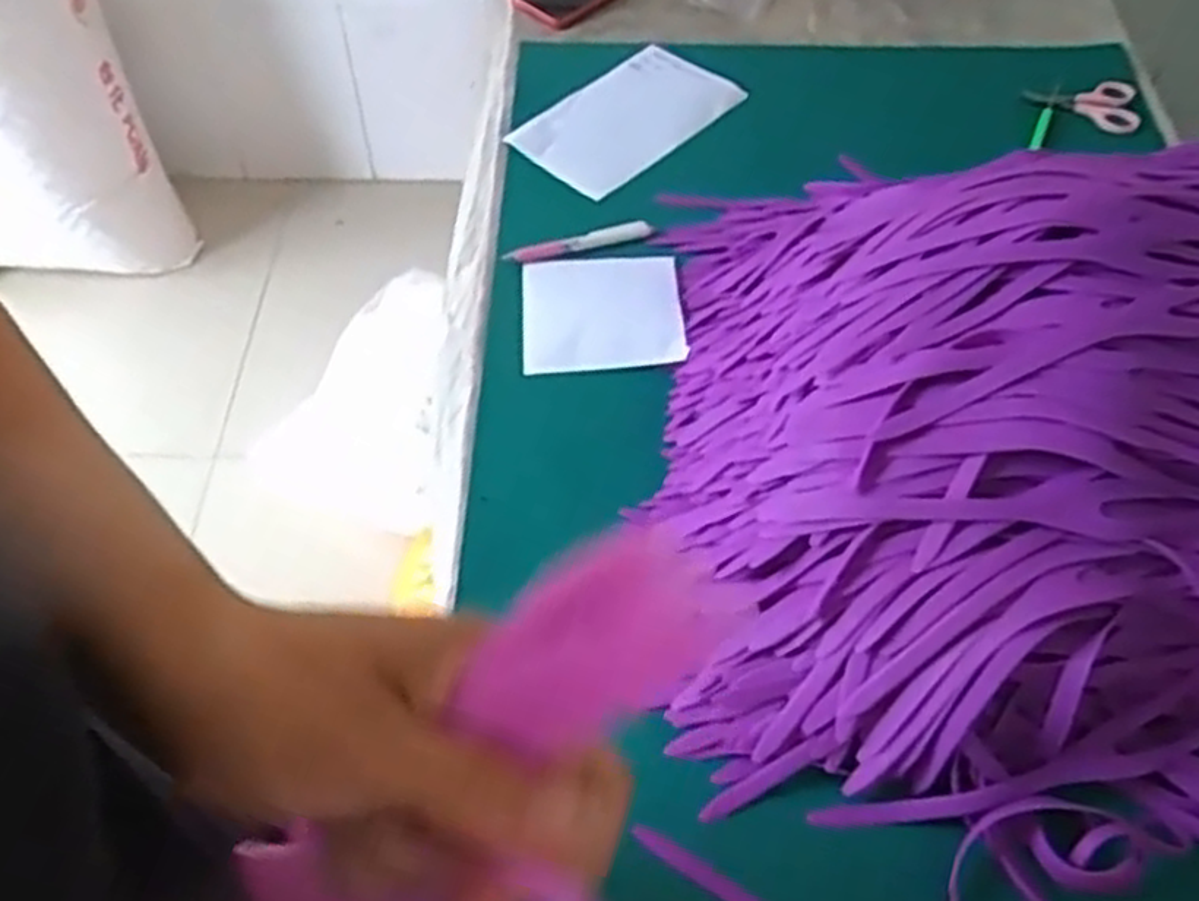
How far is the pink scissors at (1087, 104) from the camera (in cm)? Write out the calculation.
Opposite edges: (1027, 100), (1134, 86)
Actual span parallel to the image plane ≈ 10.8 cm
Span in the image = √((1134 - 1027)² + (100 - 86)²) = 108 px
Focal length ≈ 1080 px
Distance = focal length · actual span / span in the image = 1080 · 10.8 / 108 = 108.0 cm
